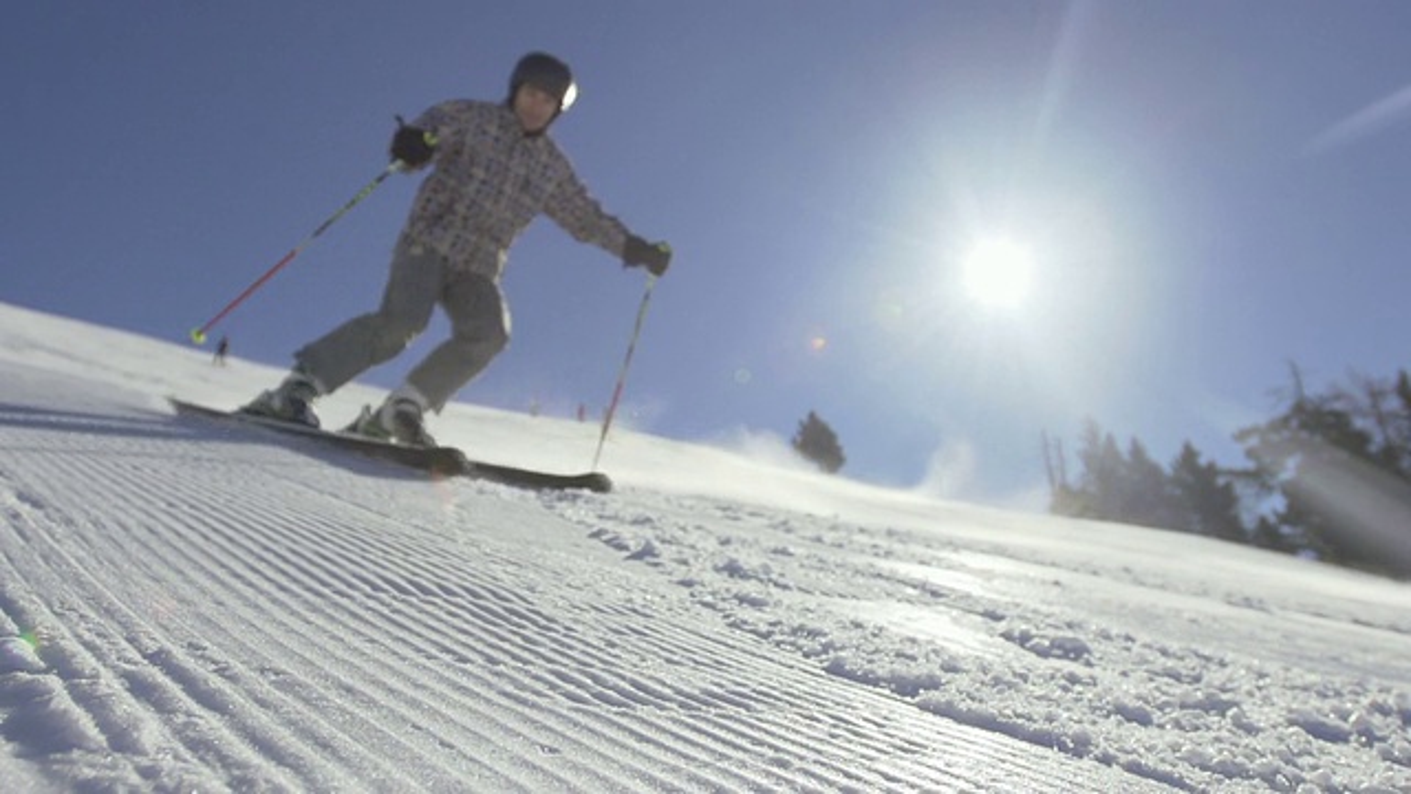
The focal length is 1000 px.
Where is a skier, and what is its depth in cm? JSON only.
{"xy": [459, 252], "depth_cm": 384.1}
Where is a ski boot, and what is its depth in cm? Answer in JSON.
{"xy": [395, 420], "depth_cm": 371.1}
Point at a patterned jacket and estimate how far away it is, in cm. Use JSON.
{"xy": [497, 188], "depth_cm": 395.8}
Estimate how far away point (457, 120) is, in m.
3.961
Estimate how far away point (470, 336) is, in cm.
386.0
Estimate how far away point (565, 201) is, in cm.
426.1
